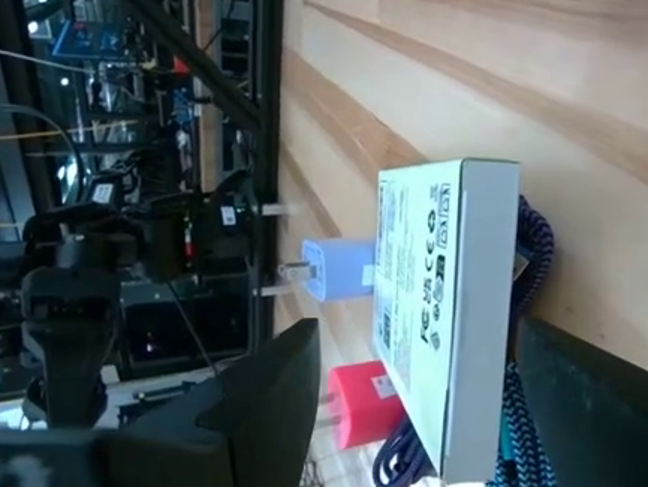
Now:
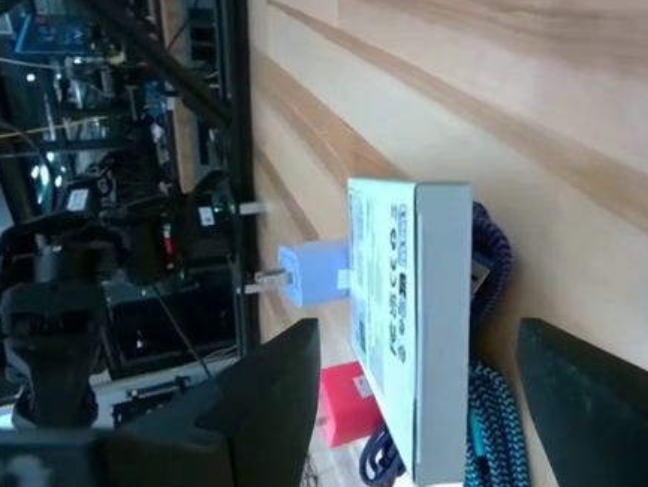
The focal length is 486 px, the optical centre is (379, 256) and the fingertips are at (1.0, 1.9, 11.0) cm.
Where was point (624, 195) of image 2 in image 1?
out of view
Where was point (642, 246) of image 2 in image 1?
out of view
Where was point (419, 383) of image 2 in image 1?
[453, 369]
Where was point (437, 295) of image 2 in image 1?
[477, 279]
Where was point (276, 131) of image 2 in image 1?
[304, 130]
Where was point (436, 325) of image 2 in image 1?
[474, 308]
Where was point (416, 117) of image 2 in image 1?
[456, 109]
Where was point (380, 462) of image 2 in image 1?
[395, 467]
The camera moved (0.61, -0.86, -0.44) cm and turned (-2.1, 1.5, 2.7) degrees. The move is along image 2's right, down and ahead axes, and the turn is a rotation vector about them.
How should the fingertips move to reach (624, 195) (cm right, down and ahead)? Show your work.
Match in image 1: out of view, so can't triangulate
Depth ≈ 9.8 cm
Right of the camera = (x - centre x) × depth / focal length = (624 - 379) × 9.8 / 486 = 4.9 cm
Down from the camera = (y - centre y) × depth / focal length = (195 - 256) × 9.8 / 486 = -1.2 cm
Offset = (right, down, depth) - fingertips = (4.9, -1.2, 9.8) - (1.0, 1.9, 11.0) = (3.9, -3.1, -1.2) cm
Between the fingers? no
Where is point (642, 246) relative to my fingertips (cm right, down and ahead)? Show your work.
Match in image 1: out of view, so can't triangulate
Depth ≈ 9.7 cm
Right of the camera = (x - centre x) × depth / focal length = (642 - 379) × 9.7 / 486 = 5.2 cm
Down from the camera = (y - centre y) × depth / focal length = (246 - 256) × 9.7 / 486 = -0.2 cm
Offset = (right, down, depth) - fingertips = (5.2, -0.2, 9.7) - (1.0, 1.9, 11.0) = (4.2, -2.1, -1.3) cm
Between the fingers? no
